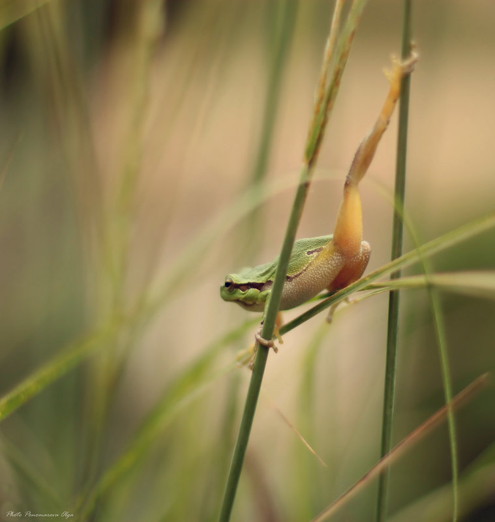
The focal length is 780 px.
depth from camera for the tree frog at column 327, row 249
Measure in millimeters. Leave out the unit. 193
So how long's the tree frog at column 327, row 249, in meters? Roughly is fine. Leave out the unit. 0.08
